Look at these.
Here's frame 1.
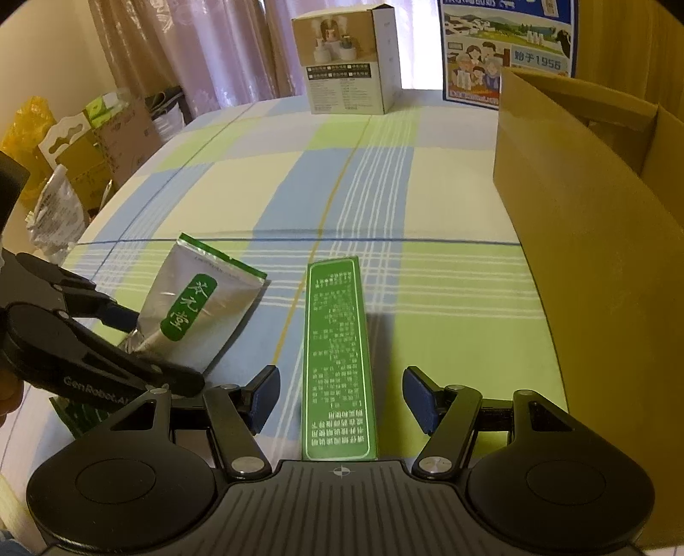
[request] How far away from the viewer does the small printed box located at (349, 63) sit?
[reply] I'd say 39.3 cm.
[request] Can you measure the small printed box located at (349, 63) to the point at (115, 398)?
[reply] They're about 50.2 cm apart.
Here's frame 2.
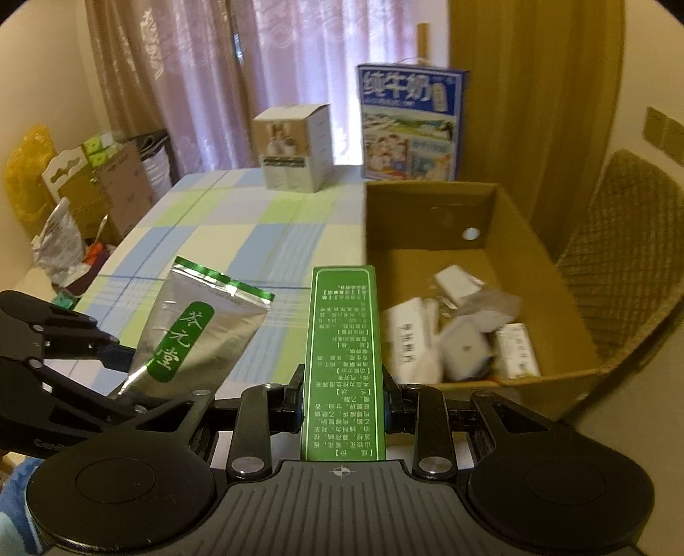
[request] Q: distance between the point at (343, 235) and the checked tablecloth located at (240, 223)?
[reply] About 23.1 cm apart.
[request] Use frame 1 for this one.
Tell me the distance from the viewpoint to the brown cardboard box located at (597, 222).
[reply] Somewhere near 11.6 cm.
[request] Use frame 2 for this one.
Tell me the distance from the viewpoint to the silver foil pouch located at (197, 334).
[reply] Close to 19.1 cm.
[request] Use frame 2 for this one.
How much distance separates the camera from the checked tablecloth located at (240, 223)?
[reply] Its depth is about 64.5 cm.
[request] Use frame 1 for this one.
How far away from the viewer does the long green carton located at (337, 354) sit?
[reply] 14.3 cm or so.
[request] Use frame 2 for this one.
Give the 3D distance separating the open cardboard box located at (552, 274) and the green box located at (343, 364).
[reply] 30.3 cm or so.
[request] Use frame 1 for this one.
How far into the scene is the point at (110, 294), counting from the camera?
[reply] Around 28.9 cm.
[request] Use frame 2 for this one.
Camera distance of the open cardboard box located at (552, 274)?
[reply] That's 29.9 cm.
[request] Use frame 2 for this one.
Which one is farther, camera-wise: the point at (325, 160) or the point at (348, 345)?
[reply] The point at (325, 160) is further away.
